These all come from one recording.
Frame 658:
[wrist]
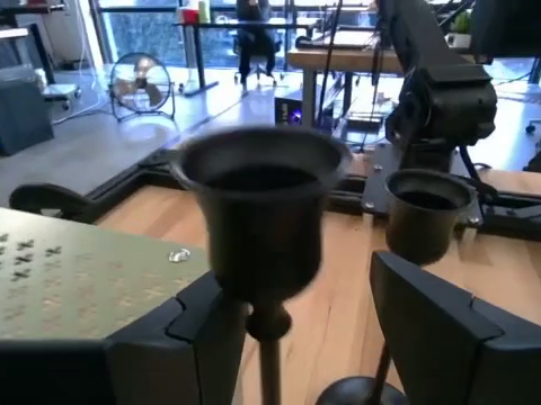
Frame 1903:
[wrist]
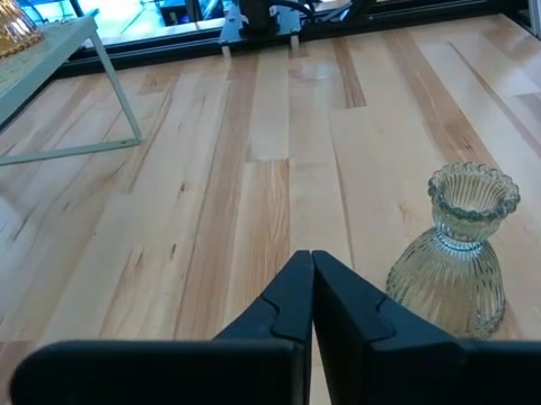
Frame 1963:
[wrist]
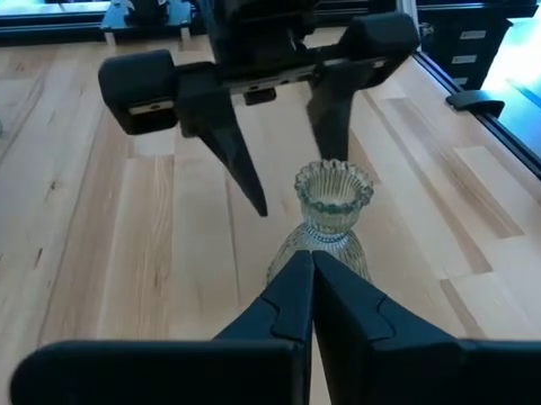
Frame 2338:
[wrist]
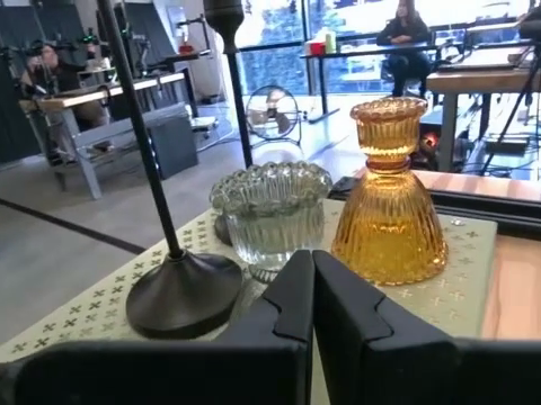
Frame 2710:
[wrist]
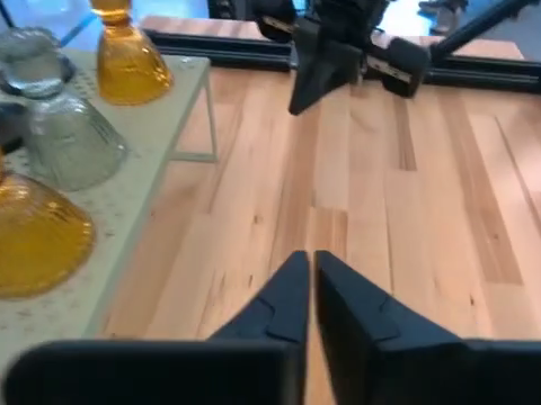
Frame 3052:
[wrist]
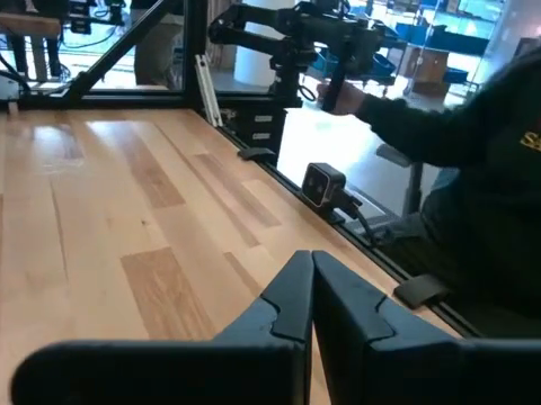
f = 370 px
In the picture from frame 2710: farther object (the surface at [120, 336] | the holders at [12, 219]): the surface at [120, 336]
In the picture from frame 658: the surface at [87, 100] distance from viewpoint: 13.2ft
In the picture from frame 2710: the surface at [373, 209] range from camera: 1.4ft
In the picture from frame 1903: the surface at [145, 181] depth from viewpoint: 1.3ft
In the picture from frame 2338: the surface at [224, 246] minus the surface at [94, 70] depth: -10.2ft
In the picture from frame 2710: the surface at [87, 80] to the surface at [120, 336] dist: 0.8ft
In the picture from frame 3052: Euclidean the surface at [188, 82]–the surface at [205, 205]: 1.4ft
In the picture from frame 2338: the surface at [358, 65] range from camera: 13.7ft
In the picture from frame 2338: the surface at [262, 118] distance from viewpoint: 12.9ft
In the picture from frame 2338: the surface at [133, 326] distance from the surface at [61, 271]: 7.9ft
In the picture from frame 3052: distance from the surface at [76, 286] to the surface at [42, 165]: 0.8ft
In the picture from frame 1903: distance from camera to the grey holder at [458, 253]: 0.6ft
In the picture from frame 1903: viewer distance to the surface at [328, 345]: 0.3ft
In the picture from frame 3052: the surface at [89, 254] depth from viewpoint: 1.1ft
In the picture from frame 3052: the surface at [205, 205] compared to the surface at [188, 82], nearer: the surface at [205, 205]
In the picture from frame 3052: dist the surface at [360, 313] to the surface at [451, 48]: 12.8ft
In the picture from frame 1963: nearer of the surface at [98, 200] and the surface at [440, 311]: the surface at [440, 311]
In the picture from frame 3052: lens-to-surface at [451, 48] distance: 10.8ft
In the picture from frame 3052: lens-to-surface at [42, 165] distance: 1.6ft
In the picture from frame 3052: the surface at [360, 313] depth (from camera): 0.2ft
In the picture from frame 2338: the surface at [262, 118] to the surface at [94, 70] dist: 5.4ft
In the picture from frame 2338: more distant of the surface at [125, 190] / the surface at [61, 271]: the surface at [125, 190]
